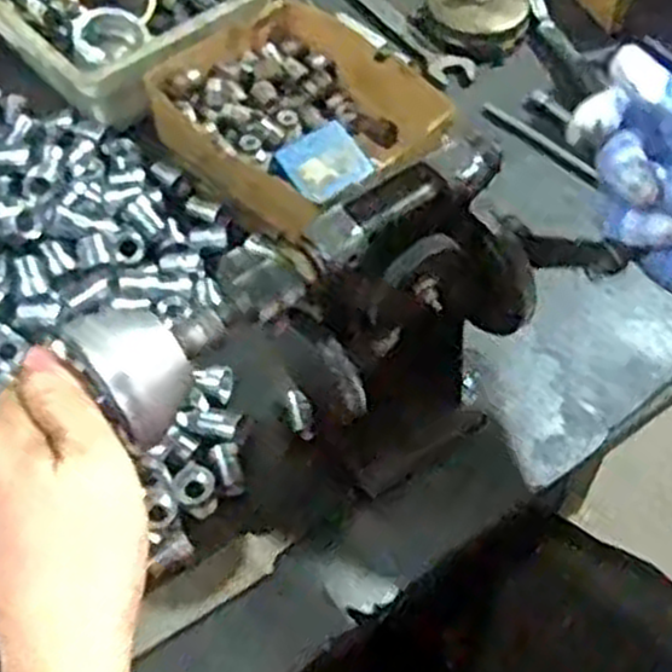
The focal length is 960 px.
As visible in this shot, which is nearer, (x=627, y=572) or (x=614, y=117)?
(x=614, y=117)

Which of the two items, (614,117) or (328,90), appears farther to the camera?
(328,90)

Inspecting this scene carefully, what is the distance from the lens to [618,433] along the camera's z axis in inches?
21.40

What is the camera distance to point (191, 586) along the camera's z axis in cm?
47.7

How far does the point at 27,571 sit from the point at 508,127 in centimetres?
47.7

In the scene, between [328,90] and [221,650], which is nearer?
[221,650]

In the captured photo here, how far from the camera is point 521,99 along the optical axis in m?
0.687

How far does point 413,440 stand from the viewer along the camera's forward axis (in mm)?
529

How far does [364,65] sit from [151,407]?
40.0cm

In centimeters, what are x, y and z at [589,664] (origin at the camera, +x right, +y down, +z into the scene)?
(15.6, 20.1, 58.2)

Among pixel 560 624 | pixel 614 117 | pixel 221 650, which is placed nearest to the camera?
pixel 614 117

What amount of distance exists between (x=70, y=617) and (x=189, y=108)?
404 mm

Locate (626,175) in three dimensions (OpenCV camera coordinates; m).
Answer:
(0.128, -0.070, 0.416)

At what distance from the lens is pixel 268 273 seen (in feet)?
1.254

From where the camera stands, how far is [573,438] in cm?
53.6

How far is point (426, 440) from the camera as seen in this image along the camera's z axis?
52.9 cm

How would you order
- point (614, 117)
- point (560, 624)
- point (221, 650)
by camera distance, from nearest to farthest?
point (614, 117) < point (221, 650) < point (560, 624)

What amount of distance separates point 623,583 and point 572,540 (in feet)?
0.137

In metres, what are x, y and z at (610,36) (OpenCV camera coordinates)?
(0.207, -0.224, 0.709)

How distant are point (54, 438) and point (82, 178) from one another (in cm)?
32.7

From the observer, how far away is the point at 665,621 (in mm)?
593

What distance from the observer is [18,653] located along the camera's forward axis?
30.6cm

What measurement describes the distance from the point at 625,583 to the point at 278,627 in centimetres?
25.3
